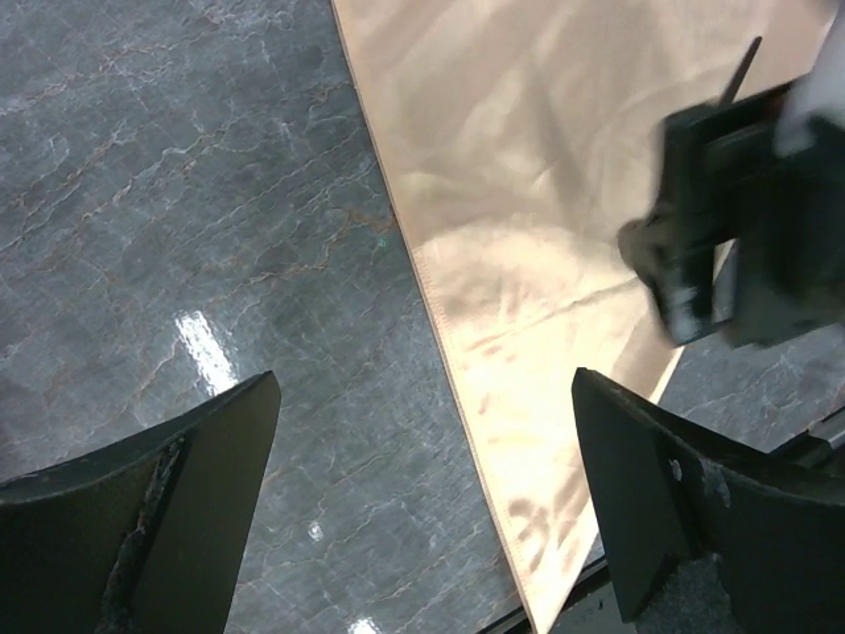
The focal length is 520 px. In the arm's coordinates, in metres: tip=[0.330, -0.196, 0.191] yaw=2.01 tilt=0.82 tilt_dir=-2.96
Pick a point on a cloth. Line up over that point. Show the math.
Cloth: pixel (511, 111)
Spot straight below the gripper: (352, 324)
Error right in the picture ≈ 0.103 m
Error up in the picture ≈ 0.135 m
Picture right, in the arm's axes = (cos(yaw), sin(yaw)) = (cos(2.01), sin(2.01)) = (-0.425, 0.905)
Picture up, in the arm's axes = (-sin(yaw), cos(yaw)) = (-0.905, -0.425)
Move = error right × picture right + error up × picture up = 0.103 × (-0.425, 0.905) + 0.135 × (-0.905, -0.425) = (-0.166, 0.036) m
New position = tip + move = (0.330, -0.196) + (-0.166, 0.036) = (0.164, -0.160) m
Length of the move = √((-0.166)² + 0.036²) = 0.170 m
Lined up already (within 0.02 m)? 0.170 ≥ 0.02, so no
